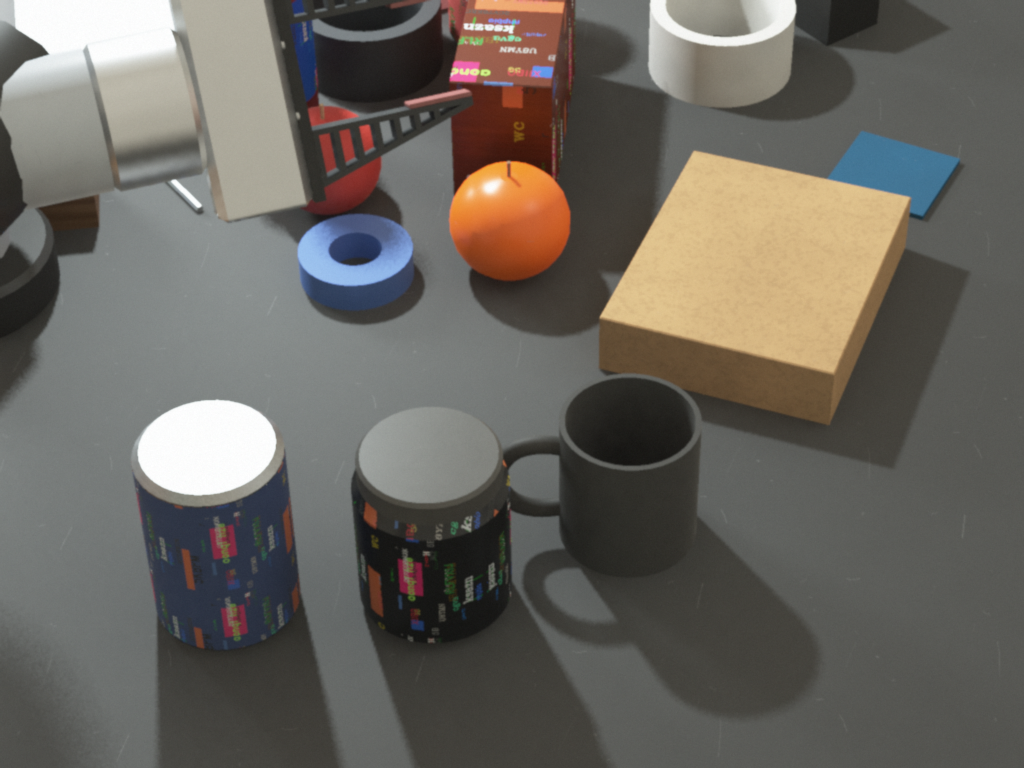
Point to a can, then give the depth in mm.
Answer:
(217,524), 1090 mm

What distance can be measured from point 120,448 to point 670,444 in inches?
12.04

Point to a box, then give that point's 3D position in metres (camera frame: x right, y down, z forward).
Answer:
[756,286], at (0.139, -0.055, 1.302)

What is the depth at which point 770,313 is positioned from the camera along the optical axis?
4.213ft

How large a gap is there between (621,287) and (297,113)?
283mm

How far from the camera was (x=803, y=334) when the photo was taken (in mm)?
1270

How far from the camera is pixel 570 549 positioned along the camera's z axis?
119.7 centimetres

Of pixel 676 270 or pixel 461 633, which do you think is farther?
pixel 676 270

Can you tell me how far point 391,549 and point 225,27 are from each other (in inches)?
10.27

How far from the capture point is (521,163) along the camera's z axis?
1.36 metres

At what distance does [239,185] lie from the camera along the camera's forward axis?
108.4cm

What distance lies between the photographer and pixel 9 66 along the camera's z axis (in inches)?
41.23

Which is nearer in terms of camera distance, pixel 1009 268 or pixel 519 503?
pixel 519 503

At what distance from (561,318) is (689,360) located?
9.9cm

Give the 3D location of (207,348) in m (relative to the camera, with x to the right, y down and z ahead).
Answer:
(-0.177, -0.021, 1.328)

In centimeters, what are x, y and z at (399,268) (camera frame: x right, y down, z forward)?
(-6.6, -6.8, 135.1)

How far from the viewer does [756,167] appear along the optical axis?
138.7 cm

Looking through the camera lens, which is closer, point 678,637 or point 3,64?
point 3,64

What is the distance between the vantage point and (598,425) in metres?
1.21
